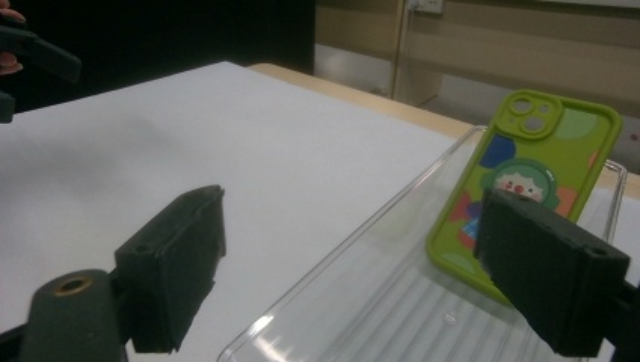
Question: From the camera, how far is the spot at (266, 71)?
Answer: roughly 67.7 cm

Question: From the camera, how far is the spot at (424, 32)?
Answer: roughly 161.0 cm

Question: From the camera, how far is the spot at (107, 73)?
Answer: roughly 98.5 cm

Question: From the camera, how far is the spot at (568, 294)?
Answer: roughly 6.6 cm

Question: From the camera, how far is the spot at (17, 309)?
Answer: roughly 21.7 cm

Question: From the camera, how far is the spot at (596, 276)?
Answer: roughly 6.3 cm

